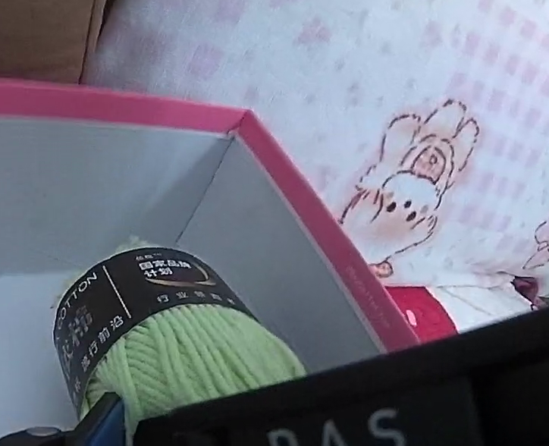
### Relative to the camera, is the point at column 123, row 62 farther off than the point at column 489, row 42?
nope

### Tell me how far it is between the point at column 342, row 123 and the point at column 217, row 350. Tell me briefly.
About 0.186 meters, straight-line.

### Out of the point at column 217, row 350 and the point at column 91, row 150, which one is the farther away? Answer in a sentence.
The point at column 91, row 150 is the farther one.

### Out of the point at column 111, row 109 and the point at column 279, row 422, which one is the farther away? Tell me briefly.
the point at column 111, row 109

### Can you tell how far the point at column 342, row 123 is from the camera? Answer in a sentence.
The camera is 0.304 meters from the point at column 342, row 123.

### What's the length of the vector from the point at column 111, row 109 to the point at column 279, row 422? Tell me briefly.
Estimated: 0.172 meters.

### Q: distance between the point at column 489, row 42 and the point at column 91, row 150? Tell me briefly.
About 0.253 meters.

